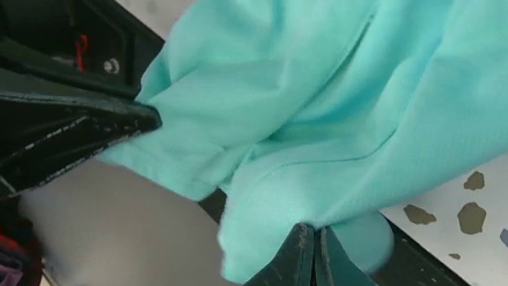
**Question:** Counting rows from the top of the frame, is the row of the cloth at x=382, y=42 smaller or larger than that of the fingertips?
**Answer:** smaller

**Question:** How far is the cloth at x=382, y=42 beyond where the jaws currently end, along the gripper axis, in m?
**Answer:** 0.098 metres

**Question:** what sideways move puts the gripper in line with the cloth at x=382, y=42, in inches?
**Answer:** 1.2 inches right

